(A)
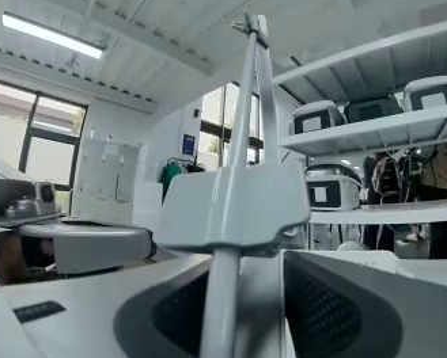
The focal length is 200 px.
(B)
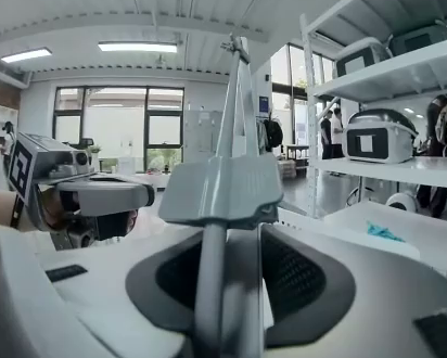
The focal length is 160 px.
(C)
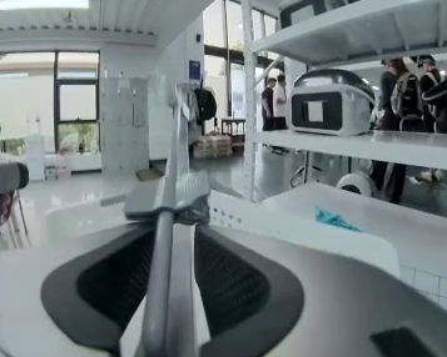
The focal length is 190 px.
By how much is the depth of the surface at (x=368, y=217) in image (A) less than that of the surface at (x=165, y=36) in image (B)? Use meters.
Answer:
1.16 metres
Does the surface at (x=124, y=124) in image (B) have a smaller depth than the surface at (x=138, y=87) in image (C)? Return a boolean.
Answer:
False
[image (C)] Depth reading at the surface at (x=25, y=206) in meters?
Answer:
1.67 metres
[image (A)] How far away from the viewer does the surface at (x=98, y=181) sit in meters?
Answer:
2.97 metres
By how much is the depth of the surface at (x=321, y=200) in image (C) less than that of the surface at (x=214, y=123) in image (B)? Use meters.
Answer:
2.33 metres
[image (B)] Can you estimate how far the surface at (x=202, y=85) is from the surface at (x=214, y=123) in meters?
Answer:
1.02 metres
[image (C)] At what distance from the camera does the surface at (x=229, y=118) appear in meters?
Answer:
4.08 metres
